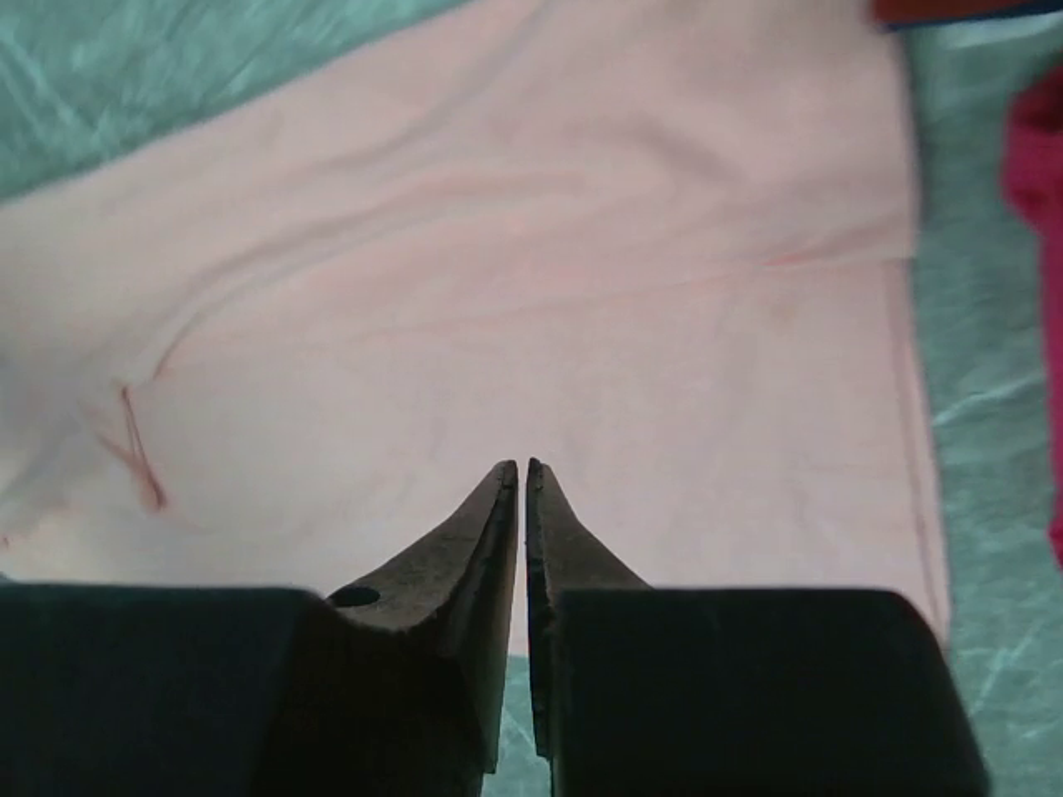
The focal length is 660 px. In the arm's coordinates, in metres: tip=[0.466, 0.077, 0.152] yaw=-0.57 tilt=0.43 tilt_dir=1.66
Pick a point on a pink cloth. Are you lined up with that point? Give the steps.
Pink cloth: pixel (592, 236)
Where the gripper would land: (626, 271)
Error right in the picture: about -0.014 m
Error up in the picture: about 0.013 m
Picture right, in the arm's axes = (cos(yaw), sin(yaw)) = (cos(-0.57), sin(-0.57)) = (0.842, -0.540)
Picture up, in the arm's axes = (-sin(yaw), cos(yaw)) = (0.540, 0.842)
Move = error right * picture right + error up * picture up = -0.014 * (0.842, -0.540) + 0.013 * (0.540, 0.842) = (-0.005, 0.019) m
Target = tip + move = (0.466, 0.077) + (-0.005, 0.019) = (0.461, 0.096) m
Distance to move = sqrt((-0.005)^2 + 0.019^2) = 0.01965 m
Lined up (within 0.02 m)? 0.01965 < 0.02, so yes
